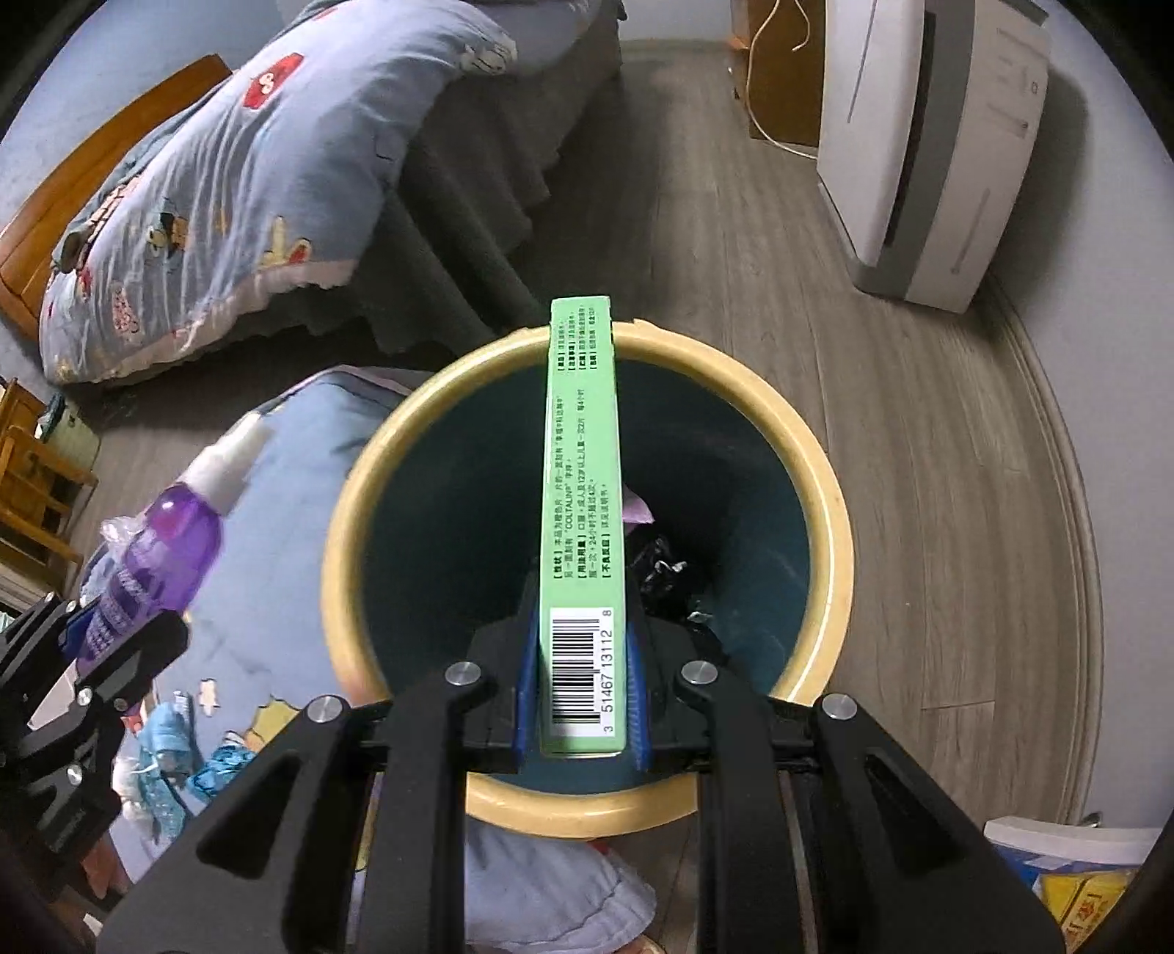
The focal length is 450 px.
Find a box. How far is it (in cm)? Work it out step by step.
Position in the image: (582, 470)
Edges: (540, 528), (623, 526)
Size in the image = √((623 − 540)² + (528 − 526)²) = 83 px
Actual size ≈ 1.9 cm
Distance from the camera = focal length × actual size ÷ size in the image = 450 × 1.9 ÷ 83 = 10.3 cm
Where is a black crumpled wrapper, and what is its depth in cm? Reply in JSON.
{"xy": [664, 565], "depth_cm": 39.4}
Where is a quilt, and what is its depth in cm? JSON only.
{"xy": [293, 470], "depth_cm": 27.9}
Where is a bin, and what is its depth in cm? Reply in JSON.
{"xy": [829, 514], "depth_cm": 17.8}
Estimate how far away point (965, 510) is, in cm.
39.8
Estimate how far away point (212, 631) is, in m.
0.237
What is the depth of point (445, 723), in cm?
6.5
